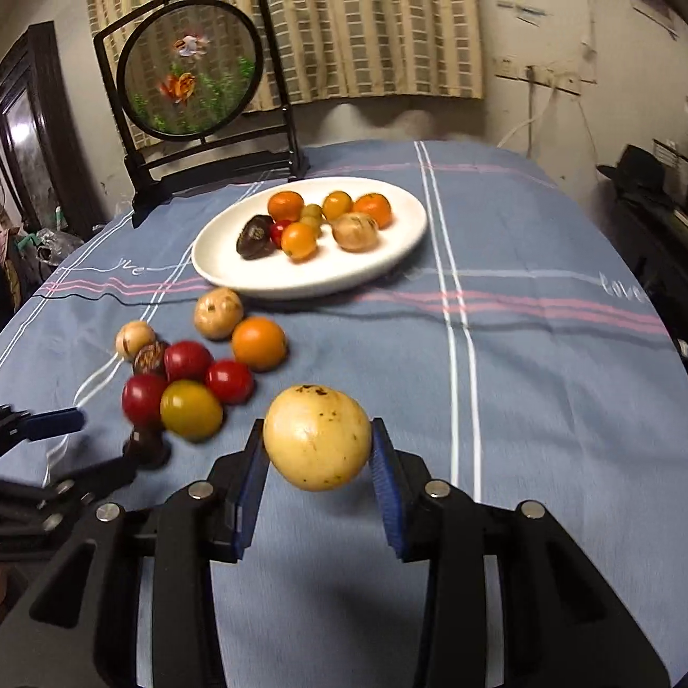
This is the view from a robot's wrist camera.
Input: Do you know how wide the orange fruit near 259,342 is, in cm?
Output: About 4.1 cm
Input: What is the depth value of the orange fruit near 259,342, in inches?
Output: About 8.7 in
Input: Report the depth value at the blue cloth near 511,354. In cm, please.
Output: About 20.0 cm
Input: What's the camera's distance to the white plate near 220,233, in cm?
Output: About 37.3 cm
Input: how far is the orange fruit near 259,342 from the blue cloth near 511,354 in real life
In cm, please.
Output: About 17.7 cm
